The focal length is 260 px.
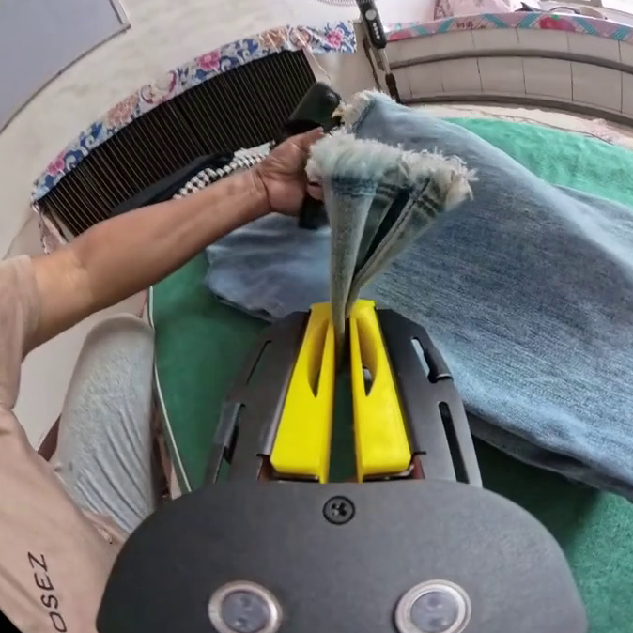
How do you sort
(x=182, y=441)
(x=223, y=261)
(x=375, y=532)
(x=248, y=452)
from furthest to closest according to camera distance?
(x=223, y=261) → (x=182, y=441) → (x=248, y=452) → (x=375, y=532)

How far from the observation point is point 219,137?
1.037 m

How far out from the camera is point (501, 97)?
79.9cm

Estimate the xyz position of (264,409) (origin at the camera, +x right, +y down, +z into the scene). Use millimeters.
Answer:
(-16, 27, 74)

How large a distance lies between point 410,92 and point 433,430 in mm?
1881

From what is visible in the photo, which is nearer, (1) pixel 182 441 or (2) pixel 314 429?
(2) pixel 314 429

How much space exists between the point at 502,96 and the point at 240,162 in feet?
4.207

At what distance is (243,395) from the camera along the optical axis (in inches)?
3.11

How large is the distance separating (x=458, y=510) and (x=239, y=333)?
11.26 inches

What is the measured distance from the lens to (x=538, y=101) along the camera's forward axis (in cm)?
67.0

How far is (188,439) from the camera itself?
0.240 meters

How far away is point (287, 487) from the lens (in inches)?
1.95

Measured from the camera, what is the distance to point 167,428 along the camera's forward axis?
262 mm

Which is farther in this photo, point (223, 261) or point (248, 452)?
point (223, 261)

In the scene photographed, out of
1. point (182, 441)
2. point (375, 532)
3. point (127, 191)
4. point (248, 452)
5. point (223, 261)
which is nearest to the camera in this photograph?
point (375, 532)

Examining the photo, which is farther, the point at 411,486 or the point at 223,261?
the point at 223,261

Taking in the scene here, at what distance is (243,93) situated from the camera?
3.158ft

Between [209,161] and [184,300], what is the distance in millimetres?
484

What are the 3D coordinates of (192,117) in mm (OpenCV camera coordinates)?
(-587, -878, 928)

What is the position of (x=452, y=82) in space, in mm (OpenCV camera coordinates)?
(696, -1277, 956)

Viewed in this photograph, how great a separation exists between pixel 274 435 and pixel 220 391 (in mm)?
215

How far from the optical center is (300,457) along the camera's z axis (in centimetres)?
6.2

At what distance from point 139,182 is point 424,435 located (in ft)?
4.530
